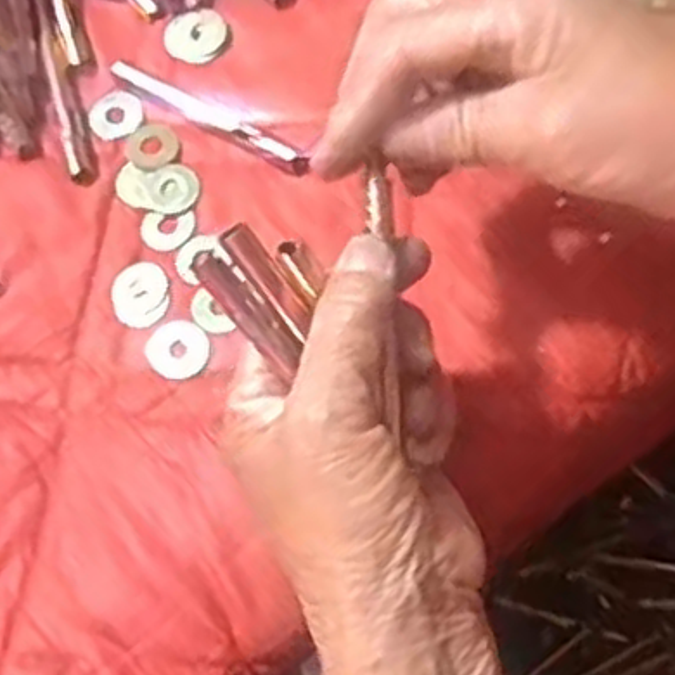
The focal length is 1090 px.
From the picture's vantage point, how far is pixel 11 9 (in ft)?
1.497

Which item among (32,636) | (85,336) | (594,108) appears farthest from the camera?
(85,336)

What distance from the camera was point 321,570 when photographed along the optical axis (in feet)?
0.997

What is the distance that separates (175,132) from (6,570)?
0.183m

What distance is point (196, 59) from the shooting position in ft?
1.520

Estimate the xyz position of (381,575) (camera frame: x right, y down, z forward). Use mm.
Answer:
(12, 65, 299)

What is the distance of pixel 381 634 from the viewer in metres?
0.299

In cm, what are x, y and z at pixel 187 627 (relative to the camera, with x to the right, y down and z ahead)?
(-5.1, 9.9, 37.9)

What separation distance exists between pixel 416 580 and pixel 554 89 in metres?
0.144

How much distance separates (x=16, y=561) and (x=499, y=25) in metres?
0.249

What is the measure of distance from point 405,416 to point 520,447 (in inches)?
3.23

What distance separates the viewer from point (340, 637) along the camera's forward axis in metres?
0.302

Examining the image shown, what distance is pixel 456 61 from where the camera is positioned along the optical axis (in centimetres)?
31.2

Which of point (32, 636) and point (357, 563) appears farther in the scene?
point (32, 636)

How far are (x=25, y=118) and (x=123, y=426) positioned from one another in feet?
0.451

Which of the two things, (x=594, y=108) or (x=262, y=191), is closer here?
(x=594, y=108)

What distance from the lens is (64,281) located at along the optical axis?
43.5cm

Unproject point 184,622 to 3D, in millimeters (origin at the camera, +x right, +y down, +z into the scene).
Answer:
(-52, 98, 379)

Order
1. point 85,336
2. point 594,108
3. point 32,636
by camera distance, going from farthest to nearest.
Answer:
point 85,336 > point 32,636 > point 594,108

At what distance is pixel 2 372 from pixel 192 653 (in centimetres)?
13.1

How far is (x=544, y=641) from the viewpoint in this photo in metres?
0.670

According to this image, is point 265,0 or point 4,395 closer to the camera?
point 4,395

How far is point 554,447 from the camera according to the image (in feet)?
1.330
